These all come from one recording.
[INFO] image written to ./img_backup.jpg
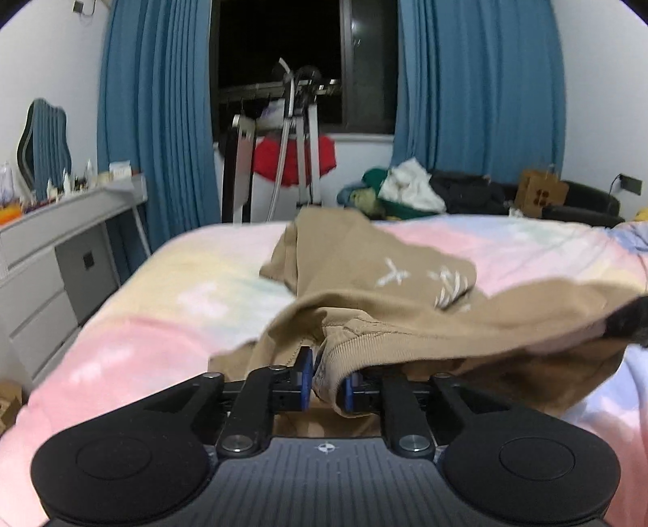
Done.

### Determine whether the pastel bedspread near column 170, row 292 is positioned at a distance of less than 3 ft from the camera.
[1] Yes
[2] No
[1] Yes

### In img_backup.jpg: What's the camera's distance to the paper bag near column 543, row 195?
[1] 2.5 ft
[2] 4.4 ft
[2] 4.4 ft

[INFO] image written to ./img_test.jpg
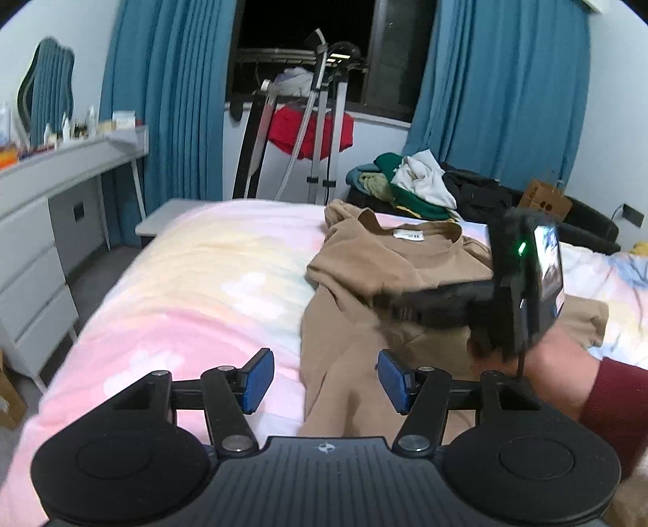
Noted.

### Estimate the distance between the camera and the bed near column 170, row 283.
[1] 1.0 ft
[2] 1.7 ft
[1] 1.0 ft

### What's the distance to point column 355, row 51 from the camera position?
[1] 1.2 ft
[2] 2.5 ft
[2] 2.5 ft

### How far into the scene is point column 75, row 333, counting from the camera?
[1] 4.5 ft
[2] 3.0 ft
[2] 3.0 ft

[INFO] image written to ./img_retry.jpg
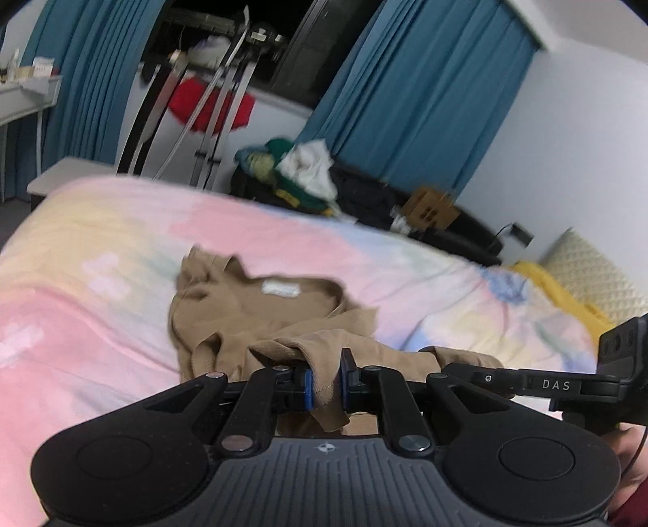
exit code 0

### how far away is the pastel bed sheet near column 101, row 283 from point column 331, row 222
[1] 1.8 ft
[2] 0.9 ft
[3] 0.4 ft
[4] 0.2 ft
[1] 1.8 ft

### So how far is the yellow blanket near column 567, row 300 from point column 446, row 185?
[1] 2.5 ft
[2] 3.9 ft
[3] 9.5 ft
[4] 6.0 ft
[2] 3.9 ft

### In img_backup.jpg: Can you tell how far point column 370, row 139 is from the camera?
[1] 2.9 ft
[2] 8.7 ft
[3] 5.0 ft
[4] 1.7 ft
[3] 5.0 ft

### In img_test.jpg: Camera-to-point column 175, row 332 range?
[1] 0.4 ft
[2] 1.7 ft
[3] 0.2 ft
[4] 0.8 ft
[4] 0.8 ft

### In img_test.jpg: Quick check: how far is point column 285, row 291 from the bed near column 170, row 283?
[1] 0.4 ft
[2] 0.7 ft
[1] 0.4 ft

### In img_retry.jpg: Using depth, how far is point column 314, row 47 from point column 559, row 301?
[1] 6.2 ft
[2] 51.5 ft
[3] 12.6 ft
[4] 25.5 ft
[1] 6.2 ft

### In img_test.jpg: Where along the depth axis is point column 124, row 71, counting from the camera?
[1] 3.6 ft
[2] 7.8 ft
[1] 3.6 ft

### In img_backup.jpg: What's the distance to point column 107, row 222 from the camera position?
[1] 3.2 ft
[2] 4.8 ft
[2] 4.8 ft

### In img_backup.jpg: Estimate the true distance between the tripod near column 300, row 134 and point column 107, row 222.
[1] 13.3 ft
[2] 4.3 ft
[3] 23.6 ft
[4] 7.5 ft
[2] 4.3 ft

